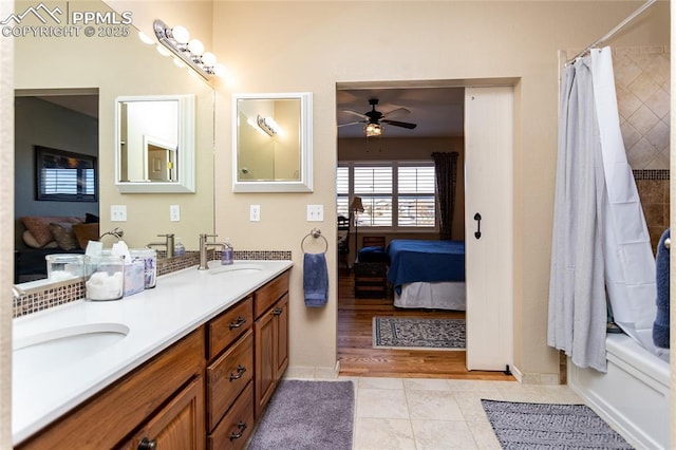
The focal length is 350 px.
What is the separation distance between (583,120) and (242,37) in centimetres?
223

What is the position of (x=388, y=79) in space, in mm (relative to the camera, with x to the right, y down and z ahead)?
(336, -974, 2363)

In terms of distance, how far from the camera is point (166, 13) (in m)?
1.95

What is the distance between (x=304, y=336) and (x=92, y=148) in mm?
1671

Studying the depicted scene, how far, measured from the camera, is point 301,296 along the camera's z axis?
7.98 feet

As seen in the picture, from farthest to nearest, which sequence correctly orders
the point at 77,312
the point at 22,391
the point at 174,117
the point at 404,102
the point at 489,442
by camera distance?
the point at 404,102 > the point at 174,117 > the point at 489,442 > the point at 77,312 > the point at 22,391

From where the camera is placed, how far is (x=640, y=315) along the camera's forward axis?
6.08 feet

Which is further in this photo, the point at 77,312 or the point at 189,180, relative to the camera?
the point at 189,180

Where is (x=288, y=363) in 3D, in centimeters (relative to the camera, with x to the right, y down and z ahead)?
(-34, 95, 242)

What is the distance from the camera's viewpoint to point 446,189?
21.1ft

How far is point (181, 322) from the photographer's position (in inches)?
41.4

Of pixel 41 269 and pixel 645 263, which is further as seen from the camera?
pixel 645 263

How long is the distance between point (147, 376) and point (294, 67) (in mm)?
2122

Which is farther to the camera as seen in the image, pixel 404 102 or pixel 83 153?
pixel 404 102

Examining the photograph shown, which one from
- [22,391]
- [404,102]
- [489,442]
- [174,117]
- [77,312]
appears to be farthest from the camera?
[404,102]

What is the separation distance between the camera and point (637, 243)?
188 cm

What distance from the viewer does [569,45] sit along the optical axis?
230 centimetres

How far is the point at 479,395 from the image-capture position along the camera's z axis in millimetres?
2197

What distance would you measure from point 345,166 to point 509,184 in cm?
447

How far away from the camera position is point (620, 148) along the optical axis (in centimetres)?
189

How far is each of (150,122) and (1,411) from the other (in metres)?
1.66

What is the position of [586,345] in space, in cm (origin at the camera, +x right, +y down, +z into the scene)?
(140, 68, 199)

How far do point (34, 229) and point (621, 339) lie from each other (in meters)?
2.70
